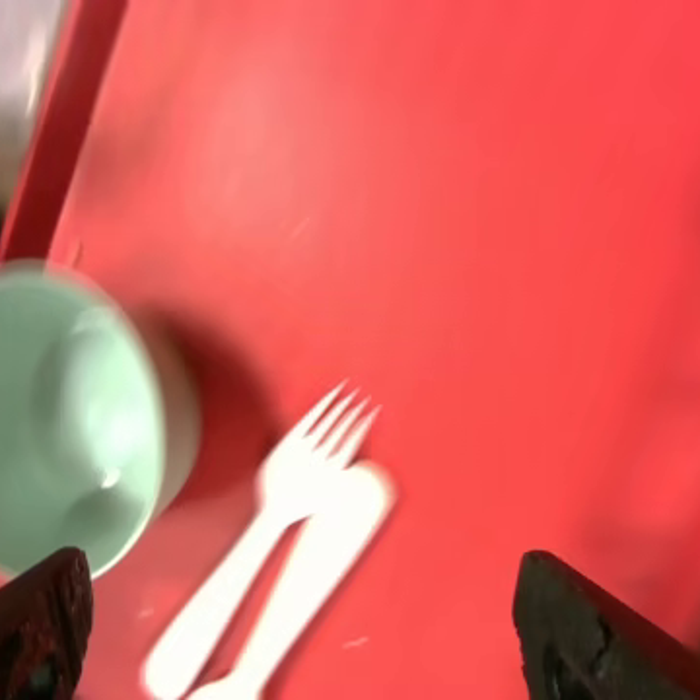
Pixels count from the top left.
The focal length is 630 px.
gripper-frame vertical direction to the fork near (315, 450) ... down
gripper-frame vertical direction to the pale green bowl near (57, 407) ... down
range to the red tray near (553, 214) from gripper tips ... 6.2 inches
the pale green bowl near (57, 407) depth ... 11.2 inches
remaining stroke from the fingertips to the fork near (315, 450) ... 5.1 inches
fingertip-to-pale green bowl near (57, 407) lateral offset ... left: 4.4 inches
